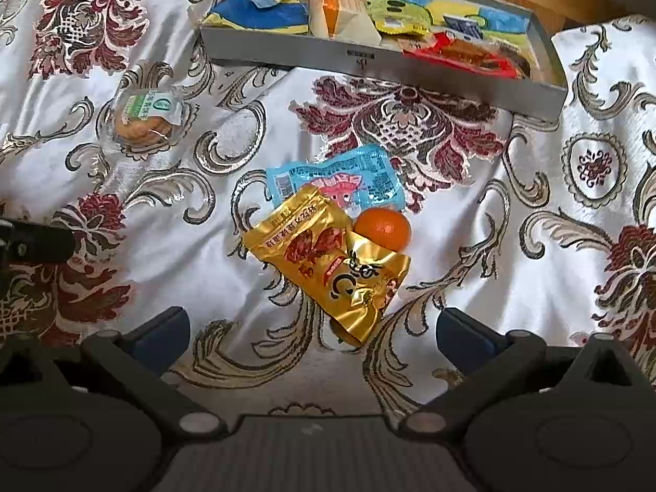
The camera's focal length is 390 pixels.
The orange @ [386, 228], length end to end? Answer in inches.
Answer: About 1.4 in
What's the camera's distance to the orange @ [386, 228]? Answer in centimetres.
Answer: About 23.0 cm
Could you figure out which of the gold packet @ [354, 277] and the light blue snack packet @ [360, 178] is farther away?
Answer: The light blue snack packet
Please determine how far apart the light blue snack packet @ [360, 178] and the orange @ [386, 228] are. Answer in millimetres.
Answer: About 50 mm
